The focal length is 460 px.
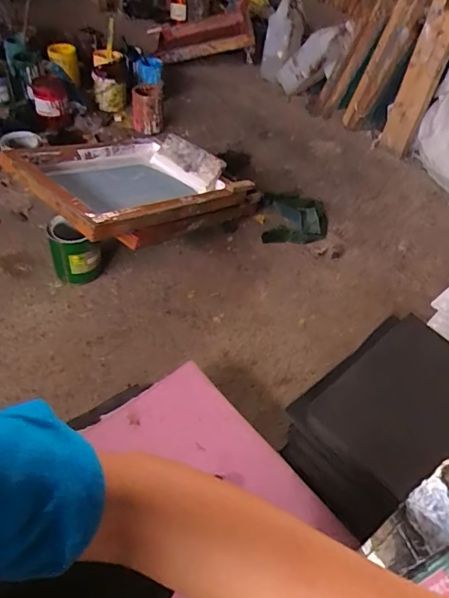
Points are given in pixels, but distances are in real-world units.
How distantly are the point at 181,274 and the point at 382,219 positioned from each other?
617 mm

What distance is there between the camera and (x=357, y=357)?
0.733m

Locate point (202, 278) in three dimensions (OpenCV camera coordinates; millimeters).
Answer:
(-54, -50, 1089)

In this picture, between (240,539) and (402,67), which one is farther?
(402,67)

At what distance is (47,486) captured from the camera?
222 mm

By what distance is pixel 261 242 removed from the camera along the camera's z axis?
1.194 metres

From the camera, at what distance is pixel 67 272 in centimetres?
105.1

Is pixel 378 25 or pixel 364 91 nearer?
pixel 378 25

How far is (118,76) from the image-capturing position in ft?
5.890

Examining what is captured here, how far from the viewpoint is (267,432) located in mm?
808

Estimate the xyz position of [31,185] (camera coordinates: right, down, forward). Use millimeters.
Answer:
(-419, -245, 983)

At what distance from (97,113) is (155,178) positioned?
0.706 meters

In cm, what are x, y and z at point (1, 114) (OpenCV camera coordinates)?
(-81.4, -67.2, 165.1)

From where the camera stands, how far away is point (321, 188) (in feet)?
4.615

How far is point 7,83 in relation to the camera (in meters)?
1.565

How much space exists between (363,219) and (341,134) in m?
0.575

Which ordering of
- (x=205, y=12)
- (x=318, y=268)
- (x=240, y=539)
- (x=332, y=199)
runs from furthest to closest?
(x=205, y=12) > (x=332, y=199) > (x=318, y=268) > (x=240, y=539)

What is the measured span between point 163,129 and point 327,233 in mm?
702

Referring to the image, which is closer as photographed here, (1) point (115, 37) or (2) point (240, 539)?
(2) point (240, 539)

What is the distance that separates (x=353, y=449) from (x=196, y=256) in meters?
0.639

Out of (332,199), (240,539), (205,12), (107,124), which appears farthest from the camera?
(205,12)

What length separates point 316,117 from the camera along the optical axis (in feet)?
5.863

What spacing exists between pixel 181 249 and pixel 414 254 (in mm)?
635
